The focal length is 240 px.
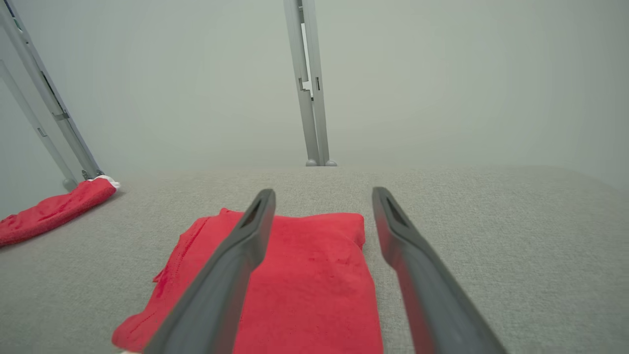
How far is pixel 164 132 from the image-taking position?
0.908 meters

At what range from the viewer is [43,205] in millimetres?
434

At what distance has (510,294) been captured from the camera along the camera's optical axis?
0.691 feet

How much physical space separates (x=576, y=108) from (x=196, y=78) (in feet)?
3.558

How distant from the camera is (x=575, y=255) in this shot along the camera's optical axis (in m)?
0.237

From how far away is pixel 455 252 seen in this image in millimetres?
257

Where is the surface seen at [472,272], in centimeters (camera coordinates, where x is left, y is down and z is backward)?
(-15.5, 9.3, -23.5)

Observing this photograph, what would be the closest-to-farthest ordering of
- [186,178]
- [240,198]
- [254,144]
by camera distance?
1. [240,198]
2. [186,178]
3. [254,144]

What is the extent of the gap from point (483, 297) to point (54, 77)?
1.434m

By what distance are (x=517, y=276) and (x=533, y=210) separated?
12.9 cm

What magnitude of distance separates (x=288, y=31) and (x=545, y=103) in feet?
2.305

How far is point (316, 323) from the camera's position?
0.186 metres

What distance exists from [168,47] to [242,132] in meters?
0.341

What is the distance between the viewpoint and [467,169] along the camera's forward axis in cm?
41.8

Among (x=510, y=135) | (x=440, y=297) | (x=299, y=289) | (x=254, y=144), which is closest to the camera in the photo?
(x=440, y=297)

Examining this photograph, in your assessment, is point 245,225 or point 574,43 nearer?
point 245,225

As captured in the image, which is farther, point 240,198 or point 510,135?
point 510,135

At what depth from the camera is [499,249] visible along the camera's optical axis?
255 mm

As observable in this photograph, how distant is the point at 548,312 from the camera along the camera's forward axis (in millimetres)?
193

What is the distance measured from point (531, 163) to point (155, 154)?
51.44 inches

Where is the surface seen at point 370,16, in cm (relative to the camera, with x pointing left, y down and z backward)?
(-13.8, -40.1, -59.5)

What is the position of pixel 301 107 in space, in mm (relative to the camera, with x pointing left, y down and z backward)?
(40, -218, -757)
